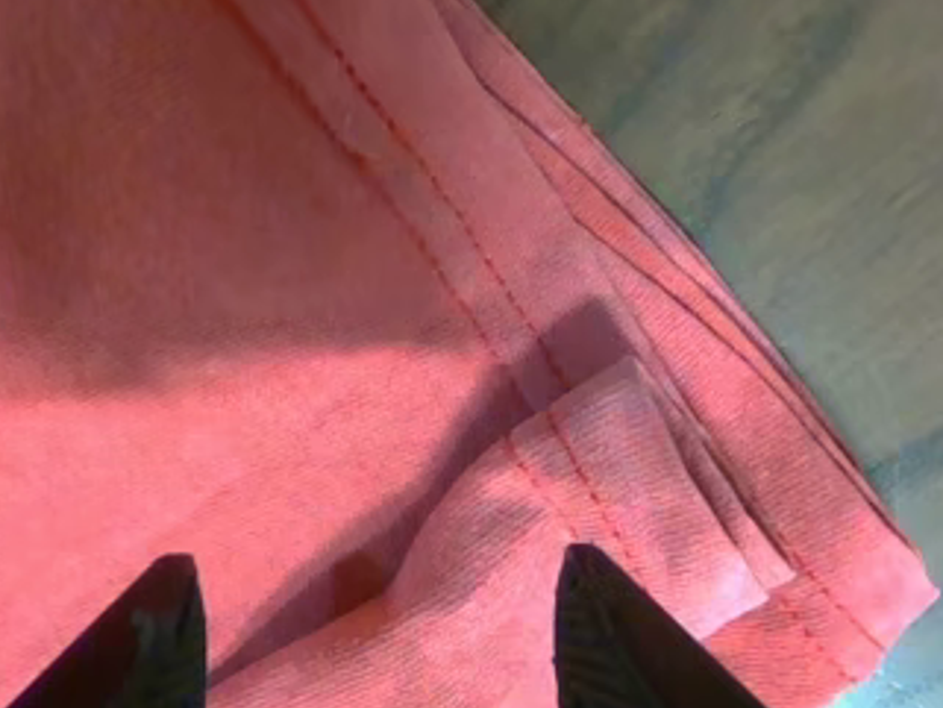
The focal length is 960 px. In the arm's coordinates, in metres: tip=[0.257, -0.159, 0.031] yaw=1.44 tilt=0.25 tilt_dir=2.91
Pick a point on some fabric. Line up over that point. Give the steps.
Fabric: at (177, 268)
Spot straight below the gripper: (366, 482)
Offset right in the image ≈ -0.024 m
Offset up in the image ≈ 0.030 m
Image right, in the arm's axes = (cos(yaw), sin(yaw)) = (cos(1.44), sin(1.44)) = (0.130, 0.991)
Image up, in the arm's axes = (-sin(yaw), cos(yaw)) = (-0.991, 0.130)
Move = offset right · image right + offset up · image up = -0.024 · (0.130, 0.991) + 0.030 · (-0.991, 0.130) = (-0.033, -0.020) m
New position = tip + move = (0.257, -0.159) + (-0.033, -0.020) = (0.224, -0.179) m
Distance to move = √((-0.033)² + (-0.020)²) = 0.039 m
Lined up before moving (within 0.02 m)? 0.039 ≥ 0.02, so no
